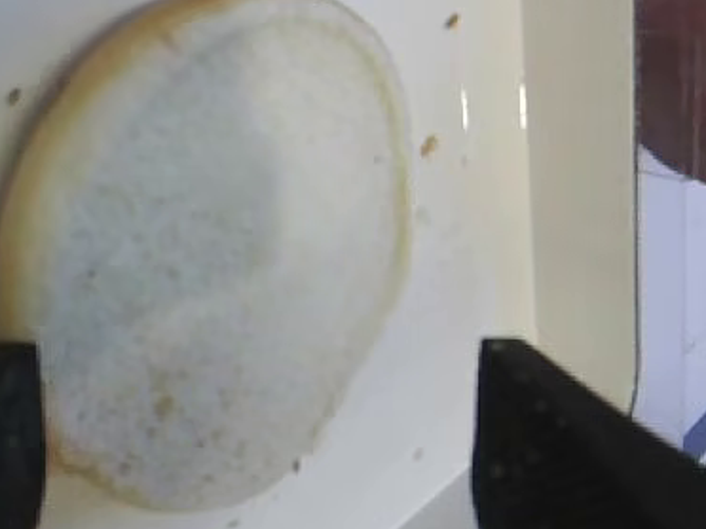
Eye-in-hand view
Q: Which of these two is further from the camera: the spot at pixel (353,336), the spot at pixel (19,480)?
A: The spot at pixel (353,336)
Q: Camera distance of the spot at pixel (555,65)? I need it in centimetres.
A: 22.9 cm
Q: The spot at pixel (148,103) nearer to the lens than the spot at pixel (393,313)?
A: Yes
